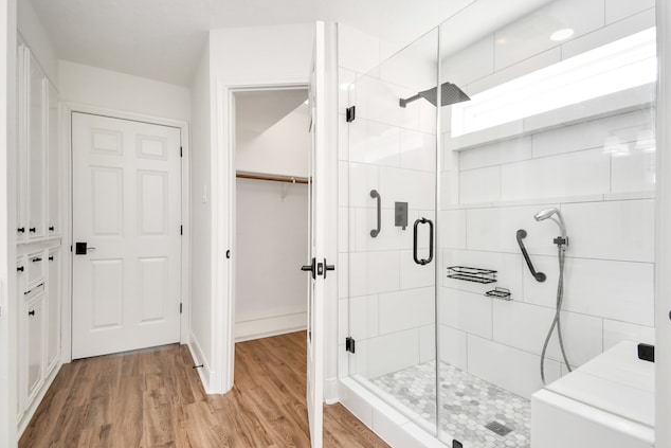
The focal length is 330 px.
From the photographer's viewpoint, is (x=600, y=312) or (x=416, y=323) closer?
(x=600, y=312)

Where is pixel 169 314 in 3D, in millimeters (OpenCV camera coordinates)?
(-1533, 833, 3019)

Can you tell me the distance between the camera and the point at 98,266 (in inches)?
108

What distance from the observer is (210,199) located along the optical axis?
7.29ft

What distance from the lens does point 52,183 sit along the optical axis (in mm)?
2347

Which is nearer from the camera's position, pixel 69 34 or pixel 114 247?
pixel 69 34

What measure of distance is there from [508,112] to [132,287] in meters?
3.16

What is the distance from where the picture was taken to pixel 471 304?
189 cm

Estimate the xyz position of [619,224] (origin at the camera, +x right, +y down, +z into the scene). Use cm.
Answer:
(118, 0, 136)

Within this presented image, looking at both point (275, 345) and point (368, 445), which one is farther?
point (275, 345)

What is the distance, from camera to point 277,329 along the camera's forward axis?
135 inches

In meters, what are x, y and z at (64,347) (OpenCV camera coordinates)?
(-2.15, 0.98, 2.59)

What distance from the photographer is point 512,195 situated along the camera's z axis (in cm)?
175

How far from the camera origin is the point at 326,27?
2.07m

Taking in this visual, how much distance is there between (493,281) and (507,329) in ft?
0.89

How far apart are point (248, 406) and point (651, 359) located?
6.43 feet

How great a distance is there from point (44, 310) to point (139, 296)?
79 centimetres

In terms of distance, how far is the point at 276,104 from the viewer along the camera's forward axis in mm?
2769

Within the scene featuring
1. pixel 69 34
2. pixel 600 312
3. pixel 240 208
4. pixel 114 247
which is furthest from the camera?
pixel 240 208

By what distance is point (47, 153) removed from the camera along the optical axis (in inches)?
85.6

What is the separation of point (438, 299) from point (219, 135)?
1709 millimetres

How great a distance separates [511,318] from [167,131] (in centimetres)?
312

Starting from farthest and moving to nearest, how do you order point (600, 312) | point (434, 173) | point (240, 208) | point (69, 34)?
point (240, 208) > point (69, 34) > point (434, 173) > point (600, 312)
